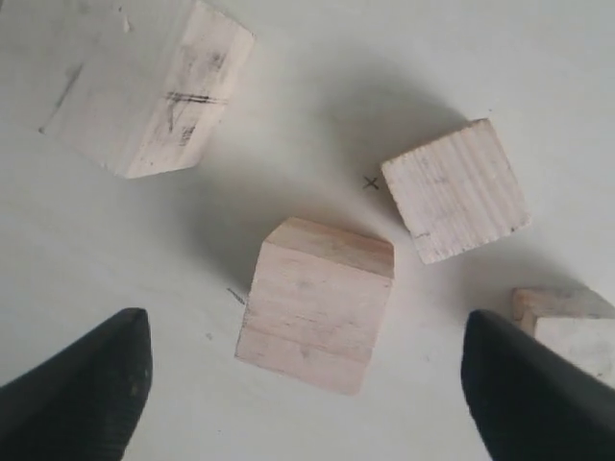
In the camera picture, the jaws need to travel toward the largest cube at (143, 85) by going up.
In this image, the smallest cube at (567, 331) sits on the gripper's right.
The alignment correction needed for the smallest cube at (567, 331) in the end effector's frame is 11.9 cm right and 5.4 cm down.
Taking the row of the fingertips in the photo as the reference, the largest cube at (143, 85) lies above it.
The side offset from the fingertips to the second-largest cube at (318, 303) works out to 0.7 cm right.
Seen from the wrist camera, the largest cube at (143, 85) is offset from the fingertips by 6.4 cm left.
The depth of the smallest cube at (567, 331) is 21.6 cm.
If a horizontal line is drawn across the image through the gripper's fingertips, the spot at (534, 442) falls below it.
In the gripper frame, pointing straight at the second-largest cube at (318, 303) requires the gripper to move down.
